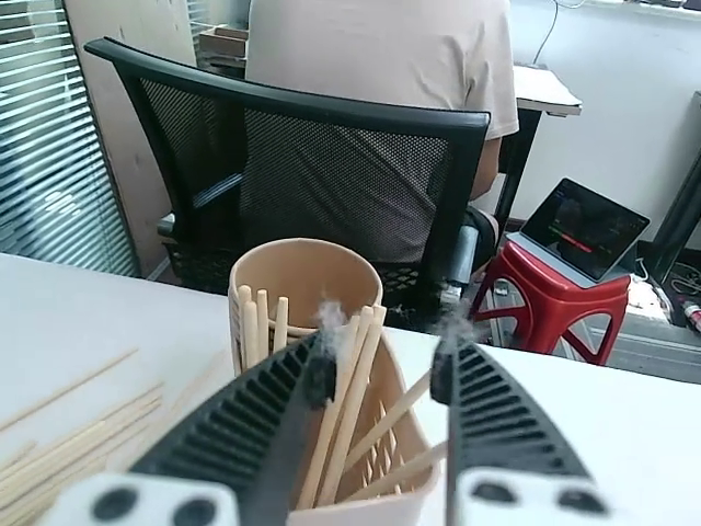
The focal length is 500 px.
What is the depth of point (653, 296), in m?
1.869
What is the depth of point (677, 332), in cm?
171.4
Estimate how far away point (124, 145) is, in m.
1.063
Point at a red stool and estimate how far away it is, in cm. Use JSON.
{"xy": [542, 312], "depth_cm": 113.8}
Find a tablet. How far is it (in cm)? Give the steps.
Location: (586, 229)
Endpoints: (563, 260), (604, 198)
Size in the image = √((604 − 563)² + (260 − 198)²) = 74 px
Actual size ≈ 16.7 cm
Depth = focal length × actual size / size in the image = 500 × 16.7 / 74 = 112.8 cm
